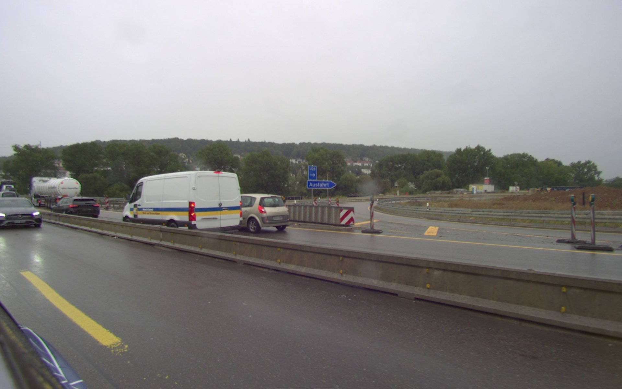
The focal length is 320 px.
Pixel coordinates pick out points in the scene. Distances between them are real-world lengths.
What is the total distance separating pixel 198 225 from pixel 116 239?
15.5 feet

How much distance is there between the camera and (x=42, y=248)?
985cm

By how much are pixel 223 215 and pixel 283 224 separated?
3.65 metres

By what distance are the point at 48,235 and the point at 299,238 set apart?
34.4 feet

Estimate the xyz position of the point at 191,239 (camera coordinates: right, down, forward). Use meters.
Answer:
(-3.09, 1.21, 8.74)

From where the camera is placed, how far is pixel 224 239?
777 cm

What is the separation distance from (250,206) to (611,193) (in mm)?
76304

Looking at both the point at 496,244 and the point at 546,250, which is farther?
the point at 496,244

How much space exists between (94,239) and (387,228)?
12.7 m

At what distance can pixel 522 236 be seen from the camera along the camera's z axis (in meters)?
12.3

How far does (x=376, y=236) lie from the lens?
473 inches

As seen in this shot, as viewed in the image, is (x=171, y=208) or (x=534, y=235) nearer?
(x=171, y=208)

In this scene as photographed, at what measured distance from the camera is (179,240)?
9.10 metres

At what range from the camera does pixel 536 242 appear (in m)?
10.3

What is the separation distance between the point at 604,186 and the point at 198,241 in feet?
260

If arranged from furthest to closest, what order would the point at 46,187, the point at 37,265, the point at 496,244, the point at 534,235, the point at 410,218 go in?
the point at 46,187 → the point at 410,218 → the point at 534,235 → the point at 496,244 → the point at 37,265

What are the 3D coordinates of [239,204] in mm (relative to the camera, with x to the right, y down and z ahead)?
(-2066, 343, 10049)

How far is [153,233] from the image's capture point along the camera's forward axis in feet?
33.6

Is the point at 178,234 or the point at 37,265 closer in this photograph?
the point at 37,265

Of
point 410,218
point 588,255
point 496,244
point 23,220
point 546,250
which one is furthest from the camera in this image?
point 410,218

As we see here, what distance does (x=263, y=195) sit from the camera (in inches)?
524

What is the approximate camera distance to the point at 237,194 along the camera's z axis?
1001cm

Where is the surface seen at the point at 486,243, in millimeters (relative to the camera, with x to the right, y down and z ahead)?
(5550, 1500, 9977)
